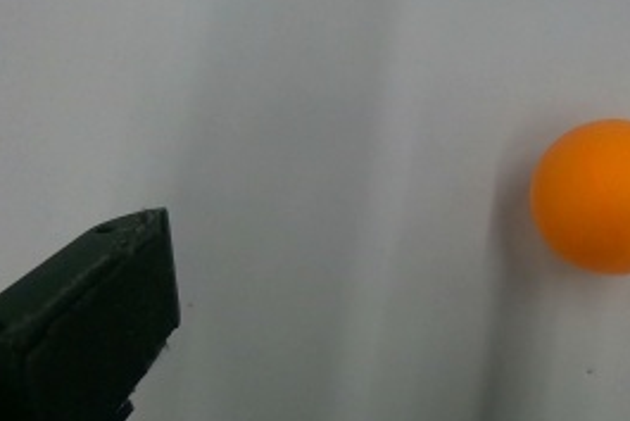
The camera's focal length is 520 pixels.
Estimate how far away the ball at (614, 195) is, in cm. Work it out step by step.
Actual size ~ 3.9 cm
Edges: (614, 120), (614, 274)
Apparent size = 274 - 120 = 154 px
Depth = focal length * actual size / apparent size = 520 * 3.9 / 154 = 13.2 cm
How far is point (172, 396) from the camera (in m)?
0.174
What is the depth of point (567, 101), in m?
0.165
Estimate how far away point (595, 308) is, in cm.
15.5
